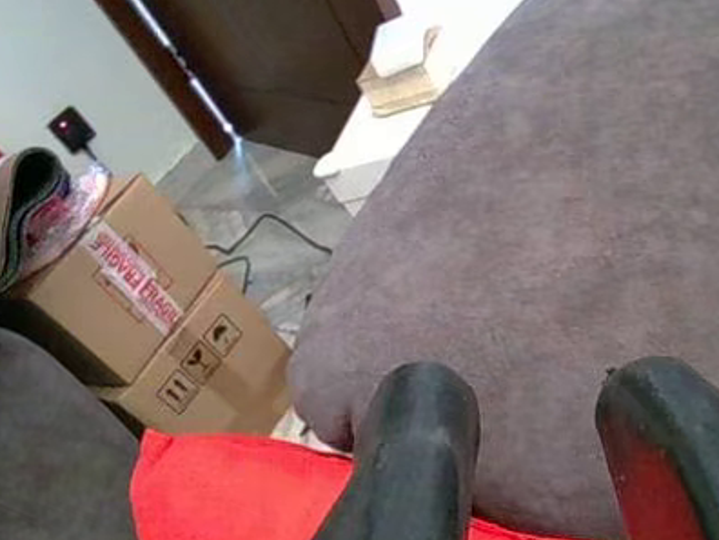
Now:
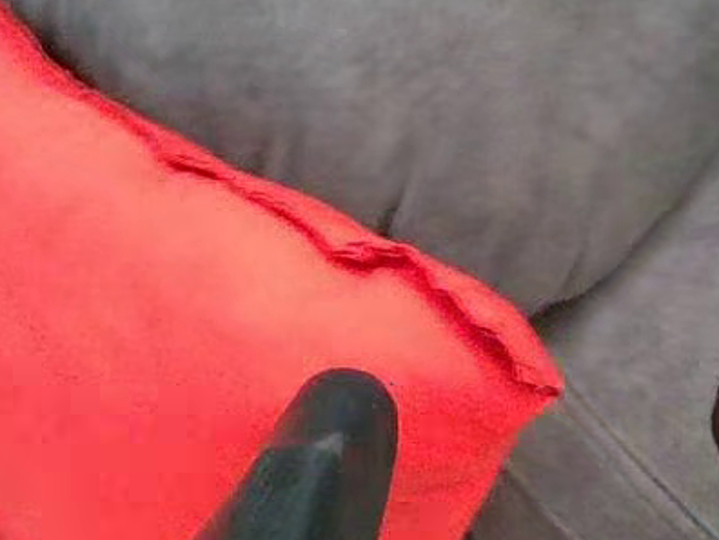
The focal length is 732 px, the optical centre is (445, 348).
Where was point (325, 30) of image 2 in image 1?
out of view
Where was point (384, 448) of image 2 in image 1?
on the gripper
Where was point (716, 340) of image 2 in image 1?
out of view
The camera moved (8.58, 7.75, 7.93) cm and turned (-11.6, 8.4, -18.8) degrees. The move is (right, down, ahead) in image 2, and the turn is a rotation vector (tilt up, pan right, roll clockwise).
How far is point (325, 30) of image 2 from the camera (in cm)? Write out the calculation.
In image 1: out of view, so can't triangulate
Depth by eye: about 17.4 cm
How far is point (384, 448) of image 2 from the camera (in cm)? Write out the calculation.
In image 1: it moves with the camera, so can't triangulate
Depth by eye: about 9.6 cm
